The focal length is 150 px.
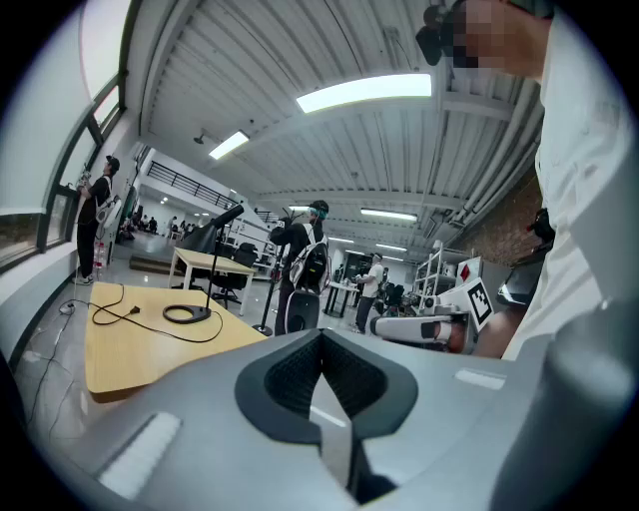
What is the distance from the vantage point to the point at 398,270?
5.486 m

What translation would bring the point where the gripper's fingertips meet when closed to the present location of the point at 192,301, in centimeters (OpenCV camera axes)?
(-64.7, 17.6, 50.3)

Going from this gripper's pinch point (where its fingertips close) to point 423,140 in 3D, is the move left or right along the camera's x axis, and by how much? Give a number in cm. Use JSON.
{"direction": "right", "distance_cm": 129.2}

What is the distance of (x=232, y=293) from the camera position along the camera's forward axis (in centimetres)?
269.1

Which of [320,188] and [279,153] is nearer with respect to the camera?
[279,153]

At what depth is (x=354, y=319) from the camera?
3.691m

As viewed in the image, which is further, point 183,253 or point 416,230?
point 416,230

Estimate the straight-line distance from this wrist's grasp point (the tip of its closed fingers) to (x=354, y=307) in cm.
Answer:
528.1

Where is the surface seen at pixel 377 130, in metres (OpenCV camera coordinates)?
(0.741, -1.593, 1.496)

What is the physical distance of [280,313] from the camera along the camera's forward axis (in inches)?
52.51

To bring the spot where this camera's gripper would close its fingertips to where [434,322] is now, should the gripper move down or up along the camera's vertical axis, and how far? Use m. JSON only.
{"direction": "down", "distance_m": 0.029}

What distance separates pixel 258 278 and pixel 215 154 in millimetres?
3900

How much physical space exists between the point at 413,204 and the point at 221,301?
393.6cm

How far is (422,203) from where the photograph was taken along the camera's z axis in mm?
2385

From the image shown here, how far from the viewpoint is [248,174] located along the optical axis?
3.402m

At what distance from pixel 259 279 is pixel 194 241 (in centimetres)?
501.6

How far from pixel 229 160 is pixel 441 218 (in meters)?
4.949

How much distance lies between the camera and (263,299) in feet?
10.635

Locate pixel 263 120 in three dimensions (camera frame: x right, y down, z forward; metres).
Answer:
(-0.809, -1.982, 1.668)

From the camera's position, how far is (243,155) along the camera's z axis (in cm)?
261.8

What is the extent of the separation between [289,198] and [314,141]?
2177mm

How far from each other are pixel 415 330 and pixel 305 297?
1.155 meters

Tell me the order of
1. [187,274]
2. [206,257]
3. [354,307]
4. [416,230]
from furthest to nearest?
[354,307] → [416,230] → [206,257] → [187,274]

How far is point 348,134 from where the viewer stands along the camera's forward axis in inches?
66.98

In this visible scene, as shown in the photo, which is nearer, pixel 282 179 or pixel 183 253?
pixel 183 253

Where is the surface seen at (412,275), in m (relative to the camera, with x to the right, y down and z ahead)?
(3.614, 0.749, 5.239)

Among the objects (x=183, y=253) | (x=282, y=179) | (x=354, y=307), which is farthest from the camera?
(x=354, y=307)
